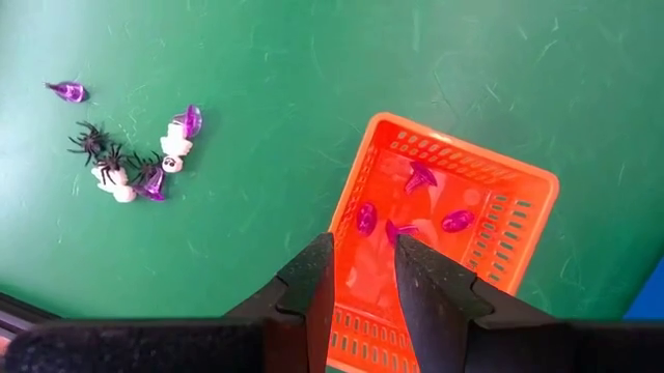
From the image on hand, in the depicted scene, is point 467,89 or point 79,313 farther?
point 79,313

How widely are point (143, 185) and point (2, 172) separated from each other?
122 mm

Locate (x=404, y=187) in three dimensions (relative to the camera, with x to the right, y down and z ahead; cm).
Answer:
(5.0, -0.2, 24.5)

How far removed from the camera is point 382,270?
25.1cm

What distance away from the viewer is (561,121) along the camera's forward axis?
239 millimetres

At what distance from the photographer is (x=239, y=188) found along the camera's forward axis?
10.11 inches

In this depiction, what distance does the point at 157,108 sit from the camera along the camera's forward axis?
256 mm

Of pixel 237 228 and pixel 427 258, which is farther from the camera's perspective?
pixel 237 228

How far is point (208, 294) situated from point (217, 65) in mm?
177

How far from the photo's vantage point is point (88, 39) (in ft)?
0.836

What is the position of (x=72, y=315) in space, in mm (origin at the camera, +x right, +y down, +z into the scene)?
(-216, 104, 273)

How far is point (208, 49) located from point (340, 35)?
0.328 ft

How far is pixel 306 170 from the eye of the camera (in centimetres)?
25.3

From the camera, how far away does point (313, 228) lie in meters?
0.256

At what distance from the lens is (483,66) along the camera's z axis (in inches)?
9.43

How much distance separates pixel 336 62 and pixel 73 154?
0.718ft

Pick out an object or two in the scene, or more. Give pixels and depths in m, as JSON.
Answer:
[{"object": "orange tray", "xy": [519, 207], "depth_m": 0.208}]

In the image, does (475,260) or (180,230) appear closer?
(475,260)
